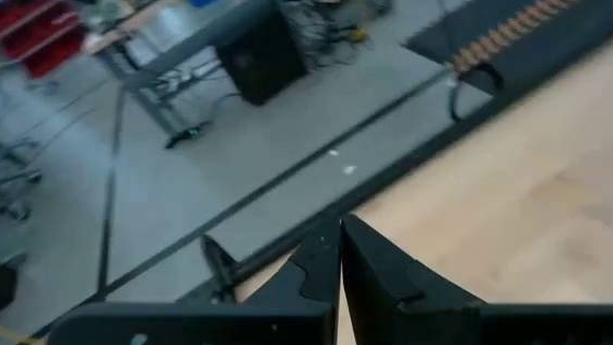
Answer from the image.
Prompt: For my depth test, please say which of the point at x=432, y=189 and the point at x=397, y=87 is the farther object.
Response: The point at x=397, y=87.

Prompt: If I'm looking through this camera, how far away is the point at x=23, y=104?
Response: 13.9 feet.

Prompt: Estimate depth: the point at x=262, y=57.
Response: 7.5 feet.

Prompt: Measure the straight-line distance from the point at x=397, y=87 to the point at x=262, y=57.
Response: 2.9 feet.

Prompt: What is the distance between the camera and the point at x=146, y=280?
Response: 5.7 feet.

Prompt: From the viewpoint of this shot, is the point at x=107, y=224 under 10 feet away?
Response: Yes.

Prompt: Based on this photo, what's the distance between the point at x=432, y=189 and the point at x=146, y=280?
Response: 5.5 feet.

